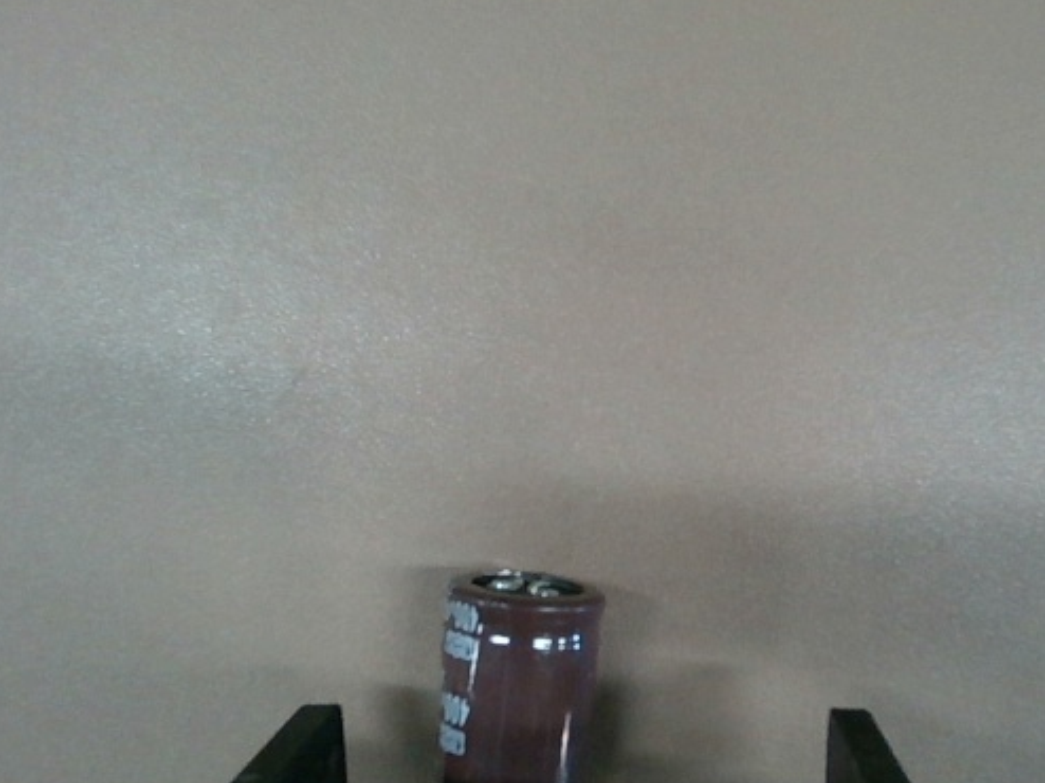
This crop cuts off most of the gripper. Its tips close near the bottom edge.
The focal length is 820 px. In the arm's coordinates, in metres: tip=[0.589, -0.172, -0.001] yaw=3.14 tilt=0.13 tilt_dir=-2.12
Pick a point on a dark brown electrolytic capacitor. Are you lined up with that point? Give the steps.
Dark brown electrolytic capacitor: at (517, 752)
Where the gripper would land: (585, 753)
Error right in the picture: about -0.012 m
Error up in the picture: about 0.009 m
Picture right, in the arm's axes = (cos(yaw), sin(yaw)) = (cos(3.14), sin(3.14)) = (-1.000, 0.002)
Picture up, in the arm's axes = (-sin(yaw), cos(yaw)) = (-0.002, -1.000)
Move = error right * picture right + error up * picture up = -0.012 * (-1.000, 0.002) + 0.009 * (-0.002, -1.000) = (0.012, -0.009) m
Target = tip + move = (0.589, -0.172) + (0.012, -0.009) = (0.601, -0.181) m
Distance to move = sqrt(0.012^2 + (-0.009)^2) = 0.015 m
Lined up (within 0.02 m)? 0.015 < 0.02, so yes
